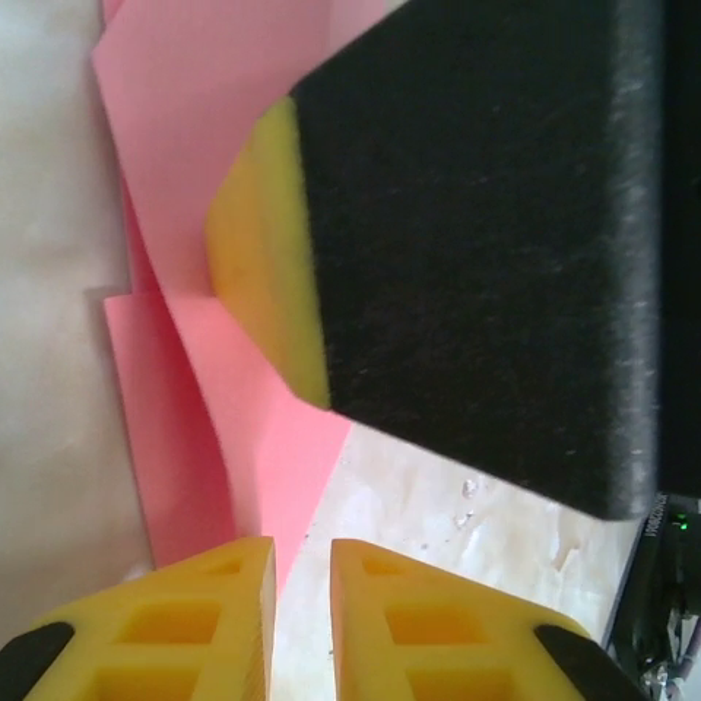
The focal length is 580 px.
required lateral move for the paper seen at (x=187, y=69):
left
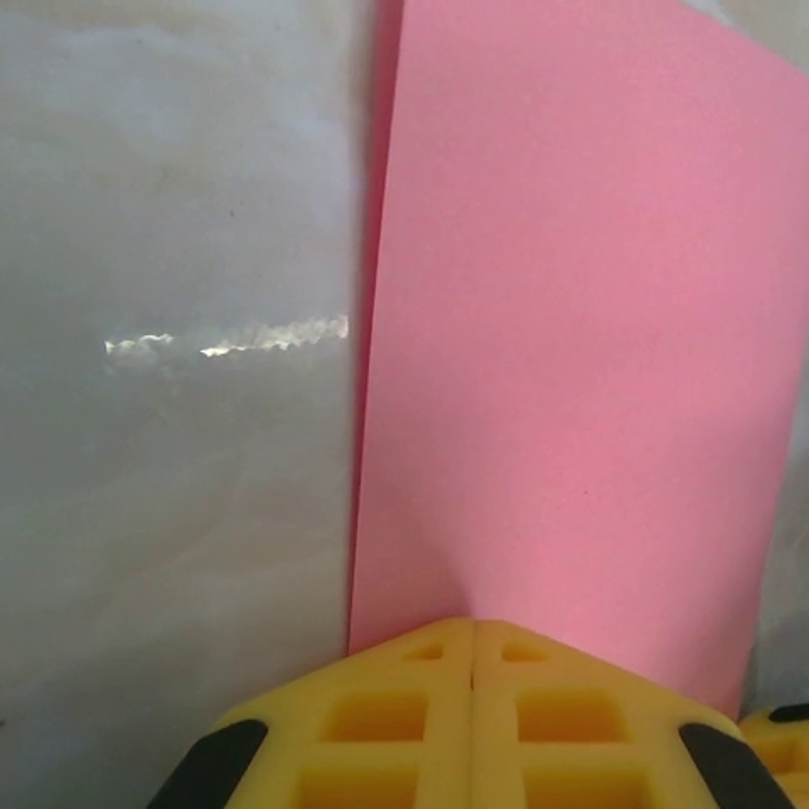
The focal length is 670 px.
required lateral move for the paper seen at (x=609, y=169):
right
